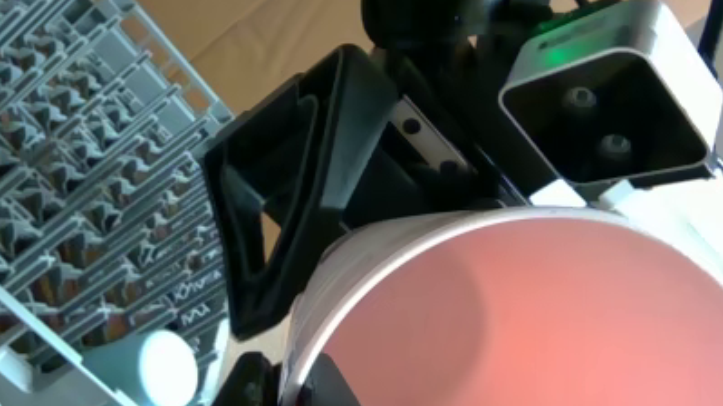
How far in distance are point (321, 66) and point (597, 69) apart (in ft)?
0.231

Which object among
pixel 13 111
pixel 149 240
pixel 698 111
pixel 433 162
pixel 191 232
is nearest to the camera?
pixel 698 111

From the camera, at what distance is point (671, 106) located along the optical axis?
15.4 cm

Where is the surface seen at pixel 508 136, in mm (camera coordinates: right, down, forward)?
(46, -22, 196)

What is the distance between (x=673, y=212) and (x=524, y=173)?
18.6 centimetres

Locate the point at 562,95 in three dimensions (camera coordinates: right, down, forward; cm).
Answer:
(5.3, -2.9, 16.5)

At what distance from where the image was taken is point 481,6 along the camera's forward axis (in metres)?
0.234

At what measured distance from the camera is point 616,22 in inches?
6.23

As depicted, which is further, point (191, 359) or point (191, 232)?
point (191, 232)

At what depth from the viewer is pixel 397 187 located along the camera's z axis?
0.197 metres

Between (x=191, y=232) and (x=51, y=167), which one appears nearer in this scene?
(x=51, y=167)

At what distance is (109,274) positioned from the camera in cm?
51.6

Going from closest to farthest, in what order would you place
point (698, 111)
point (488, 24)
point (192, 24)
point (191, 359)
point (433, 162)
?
point (698, 111), point (433, 162), point (488, 24), point (191, 359), point (192, 24)

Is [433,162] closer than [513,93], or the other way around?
[513,93]

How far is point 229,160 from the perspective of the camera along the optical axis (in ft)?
0.564

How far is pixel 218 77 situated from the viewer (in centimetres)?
92.0

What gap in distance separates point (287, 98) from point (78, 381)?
0.925 ft

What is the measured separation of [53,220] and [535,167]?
1.456 ft

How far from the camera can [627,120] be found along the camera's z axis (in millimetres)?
162

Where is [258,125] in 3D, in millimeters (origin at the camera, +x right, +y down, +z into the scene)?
(-30, -22, 168)

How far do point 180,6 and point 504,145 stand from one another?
31.35 inches

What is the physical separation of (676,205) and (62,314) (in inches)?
17.34

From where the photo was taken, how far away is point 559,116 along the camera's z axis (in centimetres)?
17.1
